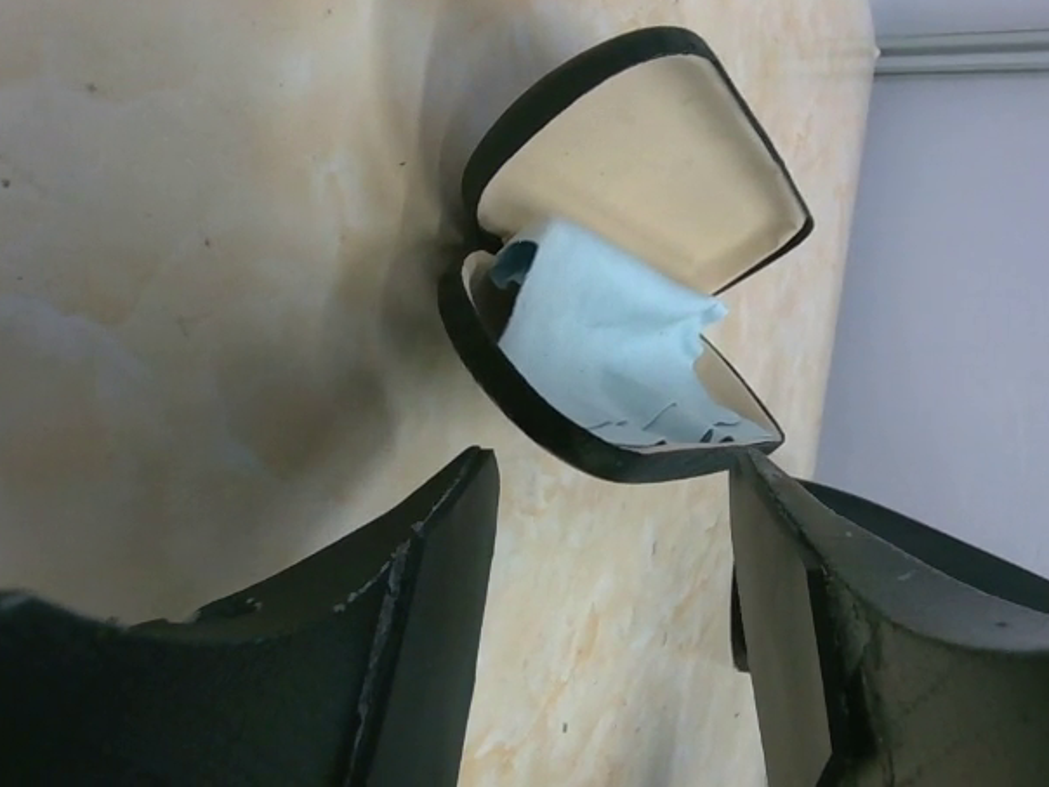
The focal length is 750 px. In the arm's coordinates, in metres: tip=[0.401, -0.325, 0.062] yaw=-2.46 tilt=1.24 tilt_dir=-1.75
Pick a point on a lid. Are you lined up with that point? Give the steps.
Lid: pixel (627, 148)
Where the gripper would land if it went straight down: (611, 467)
Offset right in the picture ≈ 0.034 m
Offset up in the picture ≈ 0.065 m
Picture right, in the arm's axes = (cos(yaw), sin(yaw)) = (cos(-2.46), sin(-2.46)) = (-0.777, -0.630)
Picture up, in the arm's axes = (-sin(yaw), cos(yaw)) = (0.630, -0.777)
Move = offset right * picture right + offset up * picture up = 0.034 * (-0.777, -0.630) + 0.065 * (0.630, -0.777) = (0.015, -0.072) m
Goal = tip + move = (0.401, -0.325) + (0.015, -0.072) = (0.416, -0.397) m
Distance to move = sqrt(0.015^2 + (-0.072)^2) = 0.074 m
Lined up (within 0.02 m)? 0.074 >= 0.02, so no
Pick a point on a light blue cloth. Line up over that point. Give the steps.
Light blue cloth: pixel (601, 336)
Where the gripper would land if it went straight down: (611, 467)
Offset right in the picture ≈ 0.043 m
Offset up in the picture ≈ 0.019 m
Picture right, in the arm's axes = (cos(yaw), sin(yaw)) = (cos(-2.46), sin(-2.46)) = (-0.777, -0.630)
Picture up, in the arm's axes = (-sin(yaw), cos(yaw)) = (0.630, -0.777)
Move = offset right * picture right + offset up * picture up = 0.043 * (-0.777, -0.630) + 0.019 * (0.630, -0.777) = (-0.021, -0.042) m
Goal = tip + move = (0.401, -0.325) + (-0.021, -0.042) = (0.380, -0.367) m
Distance to move = sqrt((-0.021)^2 + (-0.042)^2) = 0.047 m
Lined up to begin with (within 0.02 m)? 0.047 >= 0.02, so no
